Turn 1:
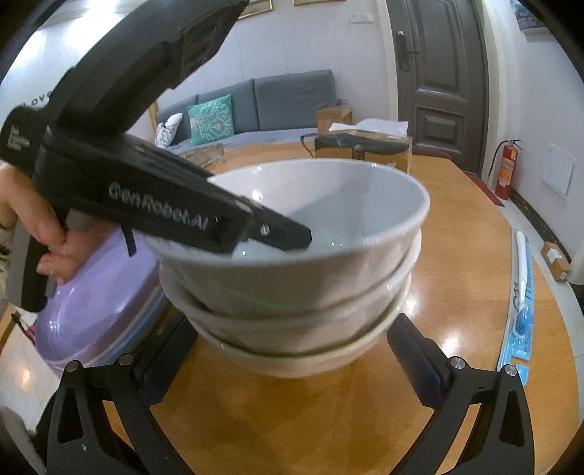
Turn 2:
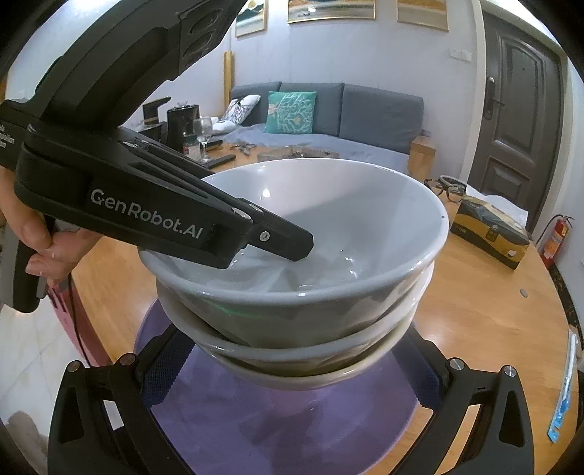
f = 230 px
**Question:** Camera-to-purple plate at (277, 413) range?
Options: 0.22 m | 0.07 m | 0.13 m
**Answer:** 0.13 m

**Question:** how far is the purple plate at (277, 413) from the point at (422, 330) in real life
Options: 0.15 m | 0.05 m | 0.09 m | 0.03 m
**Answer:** 0.15 m

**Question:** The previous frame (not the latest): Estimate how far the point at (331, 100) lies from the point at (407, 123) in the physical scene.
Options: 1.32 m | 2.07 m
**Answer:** 1.32 m

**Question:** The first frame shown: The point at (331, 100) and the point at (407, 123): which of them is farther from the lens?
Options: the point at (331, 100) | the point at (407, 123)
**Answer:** the point at (331, 100)

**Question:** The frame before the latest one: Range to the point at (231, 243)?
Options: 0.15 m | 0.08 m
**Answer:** 0.08 m

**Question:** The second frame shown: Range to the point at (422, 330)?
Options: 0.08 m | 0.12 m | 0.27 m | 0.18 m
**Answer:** 0.18 m

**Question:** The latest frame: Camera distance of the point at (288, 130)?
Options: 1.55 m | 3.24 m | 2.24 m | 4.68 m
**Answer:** 1.55 m

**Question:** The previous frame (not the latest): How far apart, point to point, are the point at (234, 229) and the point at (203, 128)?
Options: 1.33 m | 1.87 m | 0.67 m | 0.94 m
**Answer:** 1.87 m

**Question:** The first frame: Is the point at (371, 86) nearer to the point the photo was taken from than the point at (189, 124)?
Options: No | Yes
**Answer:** Yes

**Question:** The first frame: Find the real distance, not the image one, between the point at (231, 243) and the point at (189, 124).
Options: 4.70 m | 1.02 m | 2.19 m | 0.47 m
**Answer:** 2.19 m

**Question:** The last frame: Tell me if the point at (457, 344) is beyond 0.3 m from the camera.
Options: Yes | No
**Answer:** No

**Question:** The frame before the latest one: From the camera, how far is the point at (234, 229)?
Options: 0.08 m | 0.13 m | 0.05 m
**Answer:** 0.08 m

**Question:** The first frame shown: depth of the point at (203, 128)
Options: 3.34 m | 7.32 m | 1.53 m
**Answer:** 1.53 m

